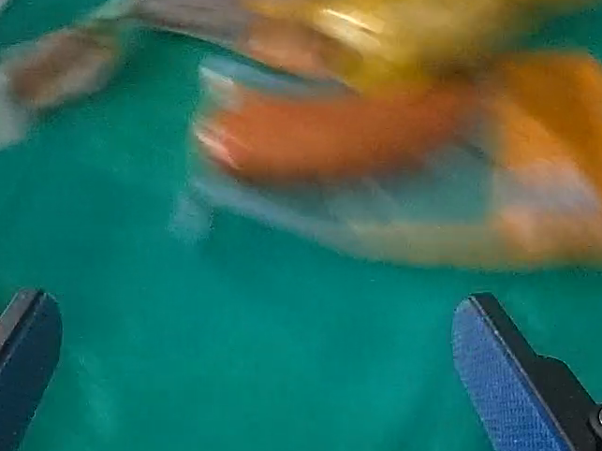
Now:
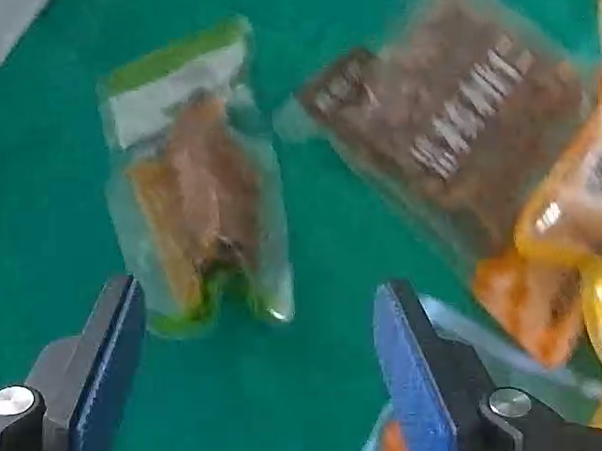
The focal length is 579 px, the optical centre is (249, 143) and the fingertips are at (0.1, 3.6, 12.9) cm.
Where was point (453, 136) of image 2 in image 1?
out of view
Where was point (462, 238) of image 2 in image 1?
[230, 36]
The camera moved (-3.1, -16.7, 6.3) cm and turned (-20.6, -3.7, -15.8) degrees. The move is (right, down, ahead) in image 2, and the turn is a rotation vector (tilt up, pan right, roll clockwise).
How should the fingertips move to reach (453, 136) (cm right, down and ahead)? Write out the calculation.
In image 1: out of view, so can't triangulate
Depth by eye ≈ 17.0 cm
Right of the camera ≈ 6.3 cm
Down from the camera ≈ -0.2 cm
Offset = (right, down, depth) − fingertips = (6.3, -0.2, 17.0) − (0.1, 3.6, 12.9) = (6.2, -3.8, 4.1) cm
Is that point where the fingertips would close? no
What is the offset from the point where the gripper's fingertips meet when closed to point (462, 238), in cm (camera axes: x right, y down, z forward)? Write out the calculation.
In image 1: (230, 36)
Lens distortion: large, but it has little effect on this depth
Corrected for the turn = (230, 36) rotated by (20.6, 3.7, 15.8) degrees = (333, -199)
Shift in y = -199 − 238 = -437 px
Pixels from centre = -199 − 143 = -342 px
Depth = (focal length × move down − pixels from centre × move ahead) / shift = (579 × (-16.7) − (-342) × 6.3) / (-437) = (-9669.3 − (-2154.6)) / (-437) = -7514.7 / (-437) = 17.2 cm
Right of the camera ≈ 6.7 cm
Down from the camera ≈ 3.0 cm
Offset = (right, down, depth) − fingertips = (6.7, 3.0, 17.2) − (0.1, 3.6, 12.9) = (6.6, -0.6, 4.3) cm
Is that point where the fingertips would close? no
